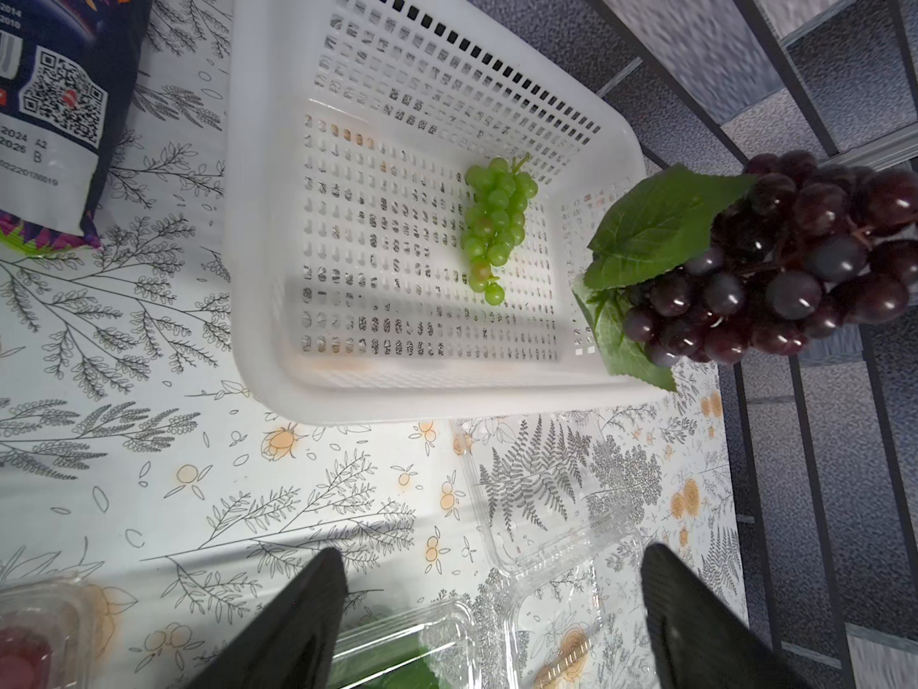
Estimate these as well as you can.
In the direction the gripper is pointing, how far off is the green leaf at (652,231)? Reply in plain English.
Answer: The approach depth from the fingertips to the green leaf at (652,231) is about 12.1cm.
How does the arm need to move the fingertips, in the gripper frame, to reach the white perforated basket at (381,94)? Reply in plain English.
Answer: The end effector reaches the white perforated basket with its fingertips after moving 7.9cm left, 11.2cm up and 27.2cm forward.
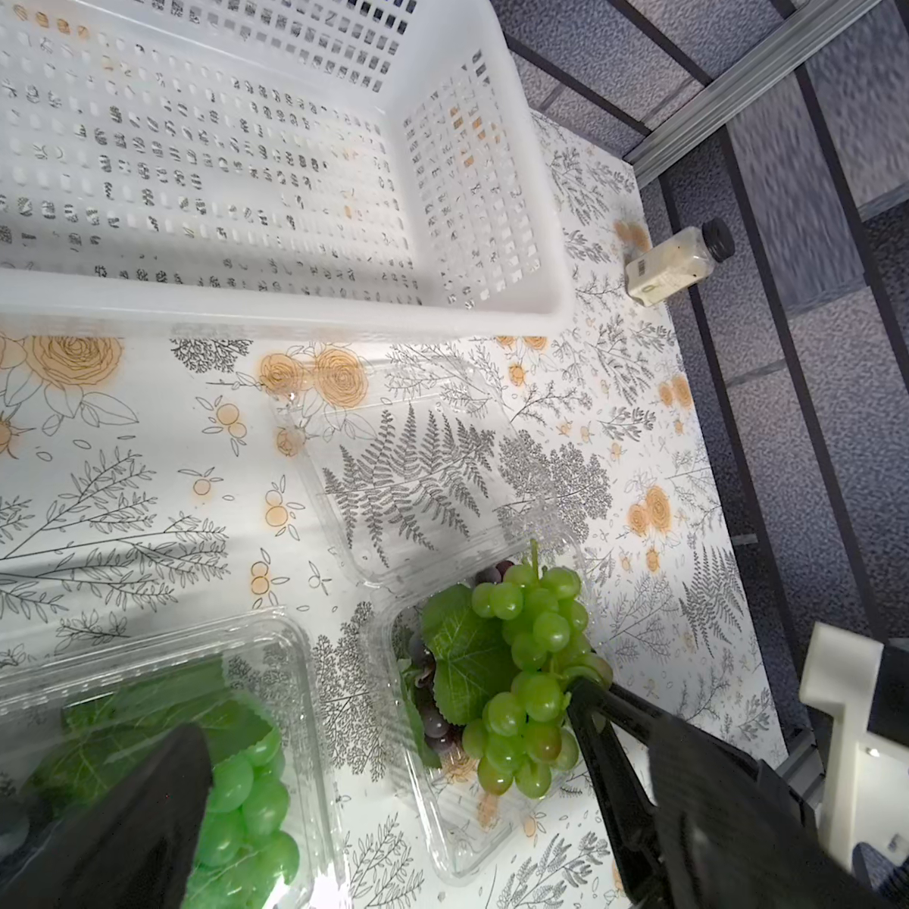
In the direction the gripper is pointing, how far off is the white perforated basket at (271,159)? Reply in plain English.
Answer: The approach depth from the fingertips to the white perforated basket is about 33.0cm.
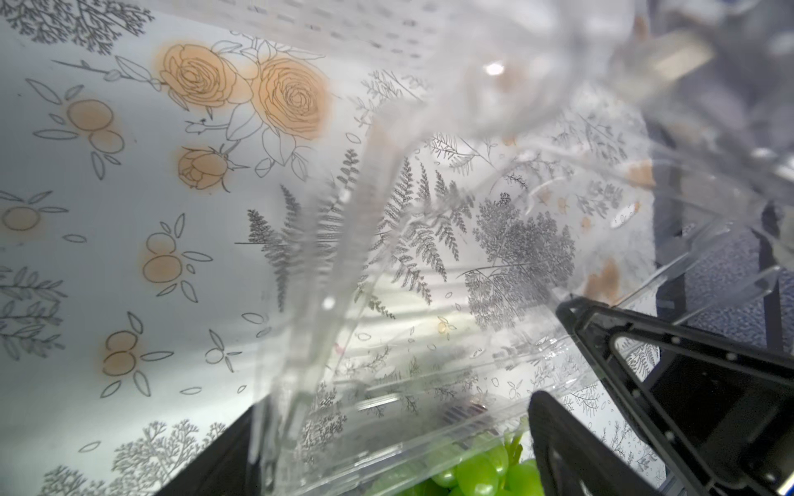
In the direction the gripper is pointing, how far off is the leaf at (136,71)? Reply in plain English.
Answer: The approach depth from the fingertips to the leaf at (136,71) is about 7.2cm.
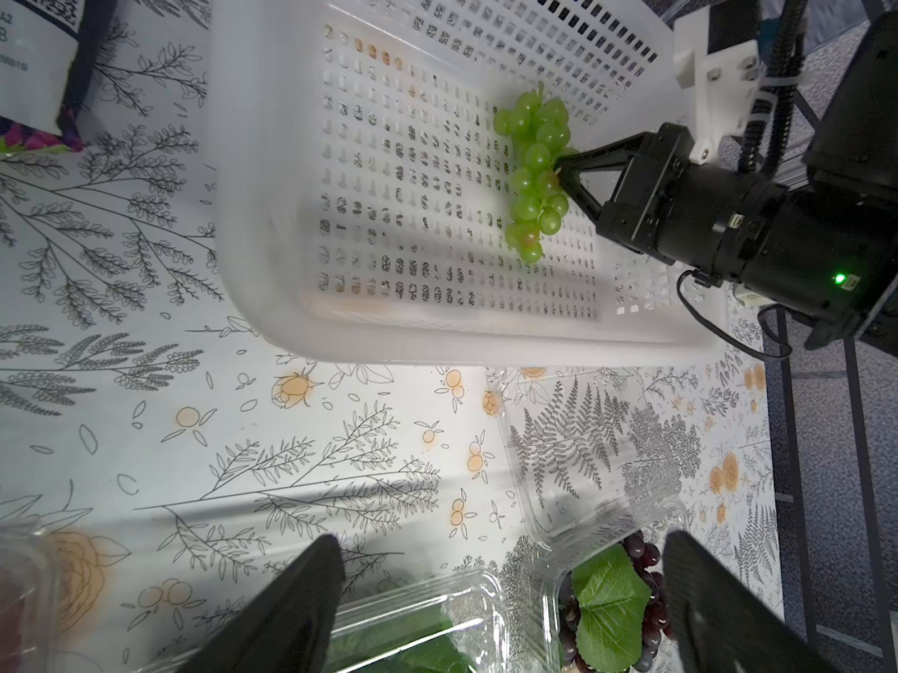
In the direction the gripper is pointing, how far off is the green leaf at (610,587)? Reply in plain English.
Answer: The approach depth from the fingertips to the green leaf at (610,587) is about 10.4cm.
